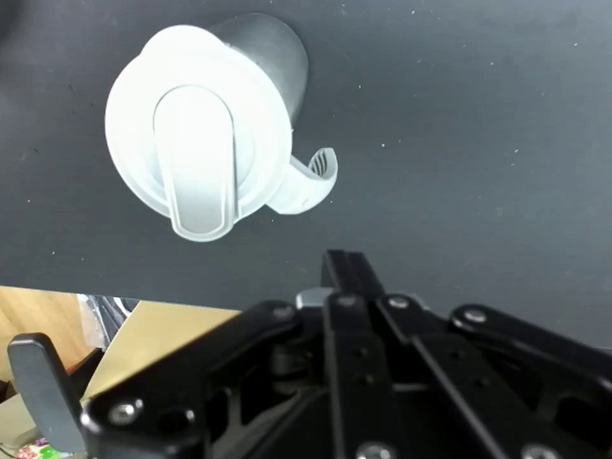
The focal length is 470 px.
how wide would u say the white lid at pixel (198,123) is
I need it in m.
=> 0.088 meters
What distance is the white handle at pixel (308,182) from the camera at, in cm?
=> 24.5 centimeters
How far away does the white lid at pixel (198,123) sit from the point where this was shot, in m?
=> 0.207 meters
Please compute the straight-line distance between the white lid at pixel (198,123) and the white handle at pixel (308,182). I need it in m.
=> 0.068 meters
